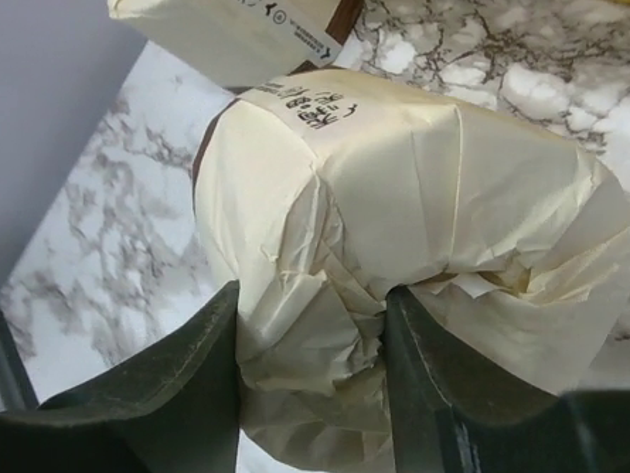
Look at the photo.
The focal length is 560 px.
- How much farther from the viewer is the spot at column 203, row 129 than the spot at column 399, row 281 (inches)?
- ~11.8 in
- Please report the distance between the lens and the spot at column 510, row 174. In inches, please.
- ~5.0 in
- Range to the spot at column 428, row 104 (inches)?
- ~5.2 in
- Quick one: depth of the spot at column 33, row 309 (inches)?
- ~20.0 in
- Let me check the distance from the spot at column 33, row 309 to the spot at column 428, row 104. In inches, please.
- ~18.8 in
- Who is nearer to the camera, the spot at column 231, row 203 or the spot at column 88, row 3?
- the spot at column 231, row 203
